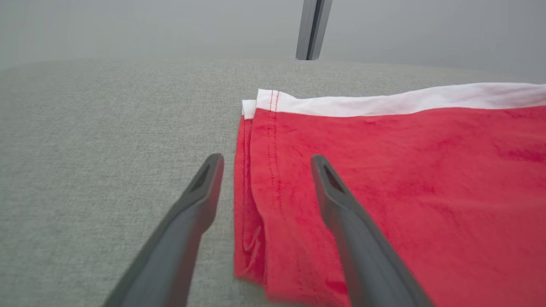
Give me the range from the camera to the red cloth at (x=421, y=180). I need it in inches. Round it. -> 6
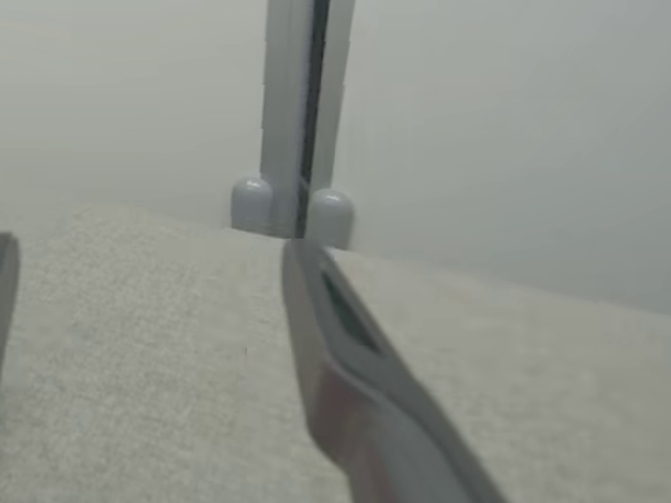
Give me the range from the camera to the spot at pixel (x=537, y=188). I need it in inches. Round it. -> 23
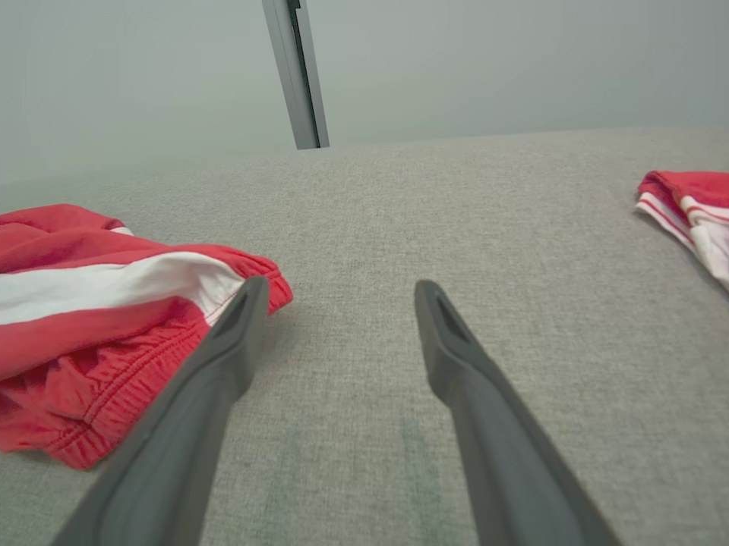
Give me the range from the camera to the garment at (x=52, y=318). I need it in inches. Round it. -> 5
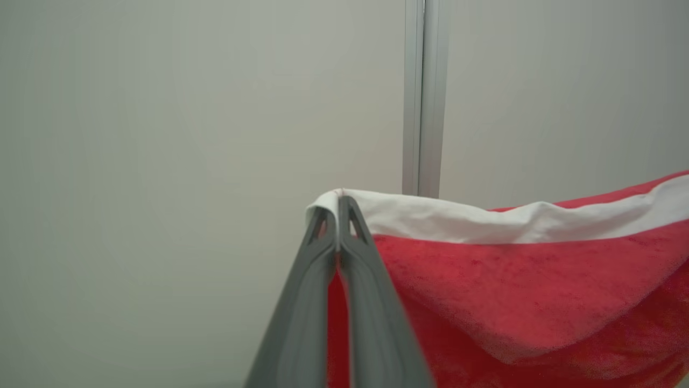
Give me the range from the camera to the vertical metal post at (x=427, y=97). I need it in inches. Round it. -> 17
